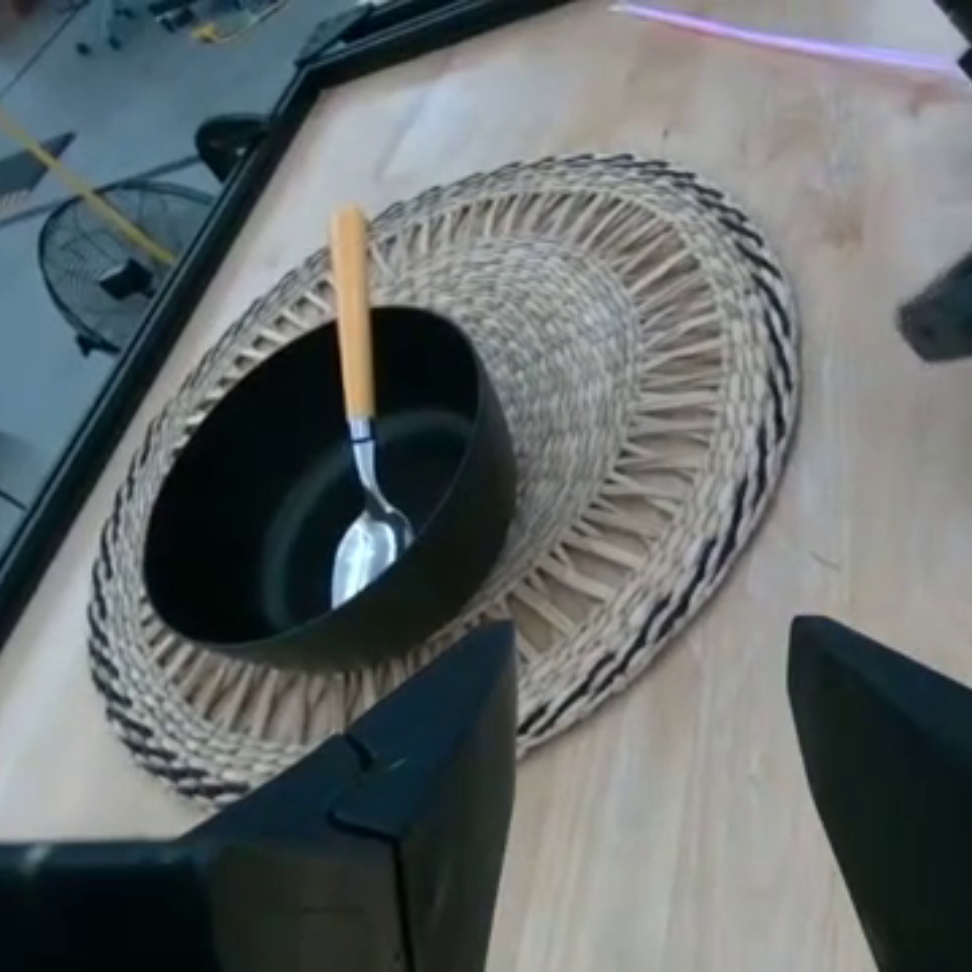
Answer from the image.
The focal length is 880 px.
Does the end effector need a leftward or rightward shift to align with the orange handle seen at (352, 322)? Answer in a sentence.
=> The side of the gripper that the orange handle seen at (352, 322) is on is the left.
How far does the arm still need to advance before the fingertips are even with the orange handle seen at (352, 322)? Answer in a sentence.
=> Moving straight along its axis, the tool tip reaches the level of the orange handle seen at (352, 322) after 0.271 meters.
